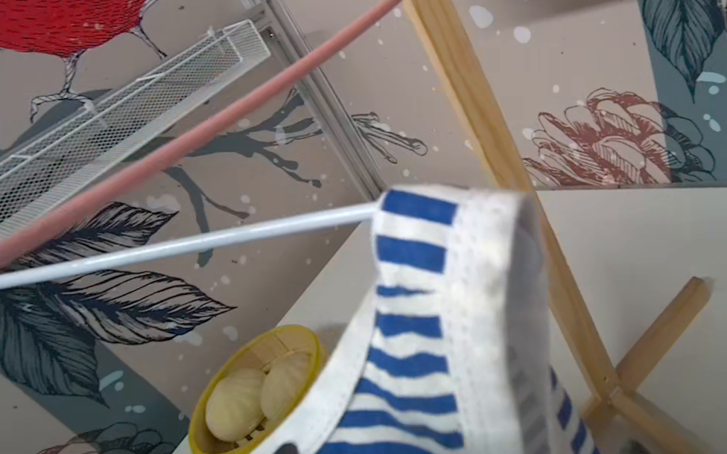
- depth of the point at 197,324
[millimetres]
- 811 mm
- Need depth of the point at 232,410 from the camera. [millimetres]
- 622 mm
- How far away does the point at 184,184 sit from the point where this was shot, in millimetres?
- 789 mm
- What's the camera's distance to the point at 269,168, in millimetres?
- 872 mm
